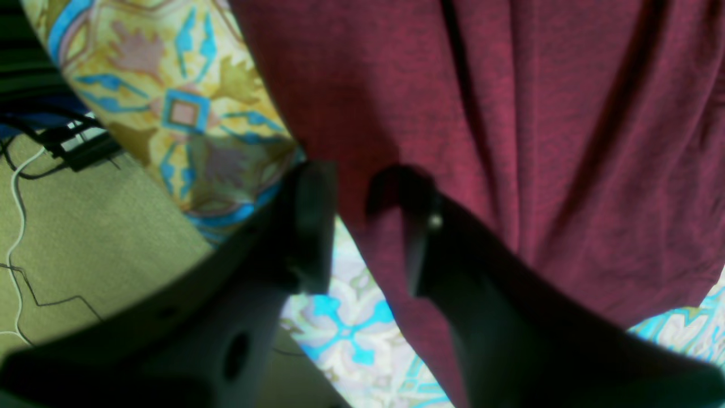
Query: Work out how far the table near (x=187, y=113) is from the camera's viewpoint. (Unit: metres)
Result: roughly 0.109 m
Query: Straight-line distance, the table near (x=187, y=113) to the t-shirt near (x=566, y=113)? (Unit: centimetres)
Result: roughly 15.6 cm
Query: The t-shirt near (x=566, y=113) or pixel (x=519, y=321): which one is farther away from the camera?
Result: the t-shirt near (x=566, y=113)
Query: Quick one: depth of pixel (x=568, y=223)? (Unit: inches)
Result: roughly 6.3 in
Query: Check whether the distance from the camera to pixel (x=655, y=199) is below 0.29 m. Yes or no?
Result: yes
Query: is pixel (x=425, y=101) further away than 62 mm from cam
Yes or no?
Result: yes
